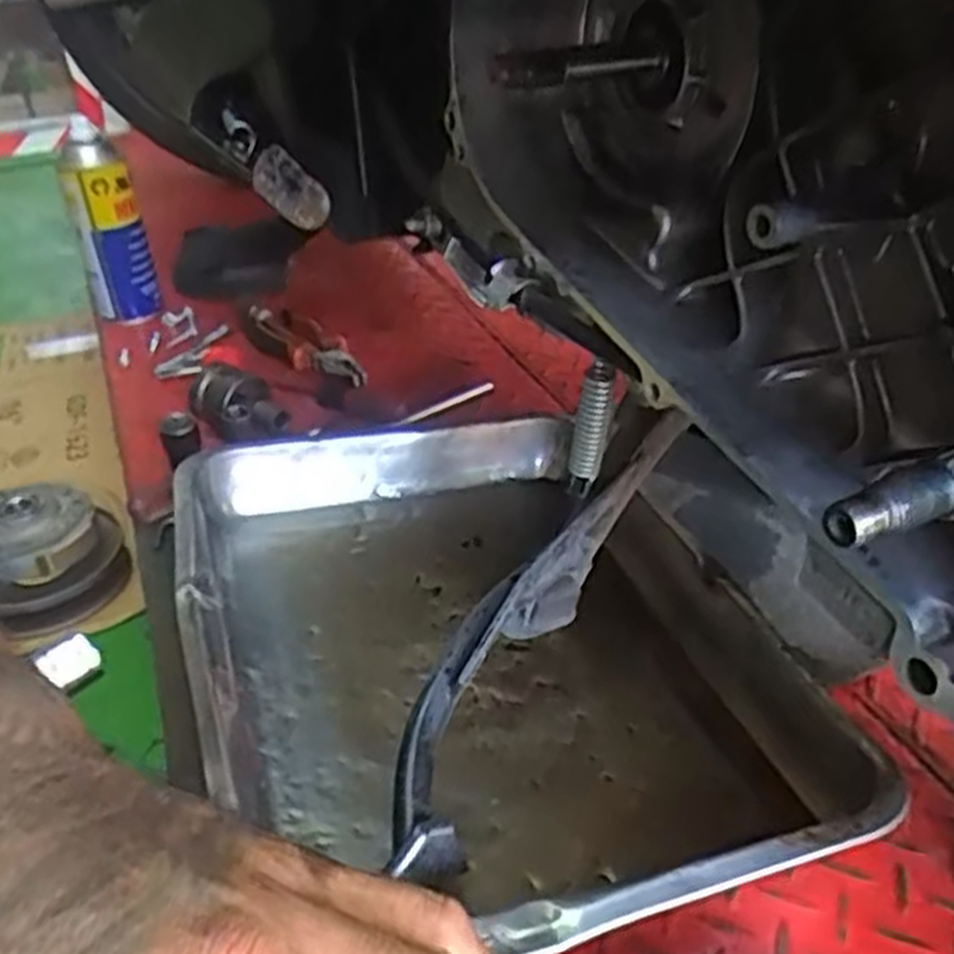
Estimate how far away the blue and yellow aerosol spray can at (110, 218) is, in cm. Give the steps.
Edges: (78, 114), (134, 323)
Physical span ≈ 21.4 cm
Span in pixels = √((134 − 78)² + (323 − 114)²) = 216 px
Focal length ≈ 940 px
Depth = focal length × physical span / span in pixels = 940 × 21.4 / 216 = 93.1 cm
